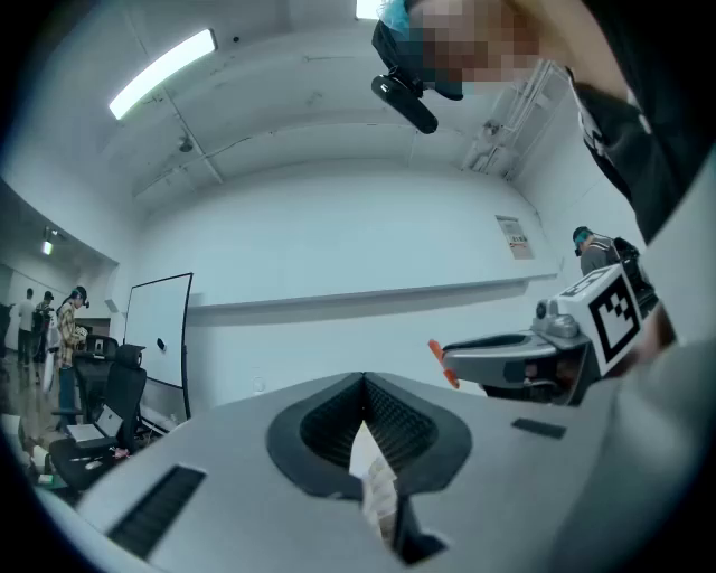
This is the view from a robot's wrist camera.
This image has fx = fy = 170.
Input: How much extra depth does point <391, 200> have over point <391, 256>? Roughly is fine.
Output: 0.2 m
Input: what is distance between point <269, 260> and point <352, 270>
Roughly is fine.
Output: 0.7 m
Input: How far away does point <363, 337> sit from the point where this was shot? Roughly is fine.
Output: 1.2 m
Input: How far is point <397, 250> to point <348, 209>? Roughly is fine.
Output: 0.6 m
Input: What distance separates point <397, 250> from the camera? Roughly is fine.
Output: 1.3 m
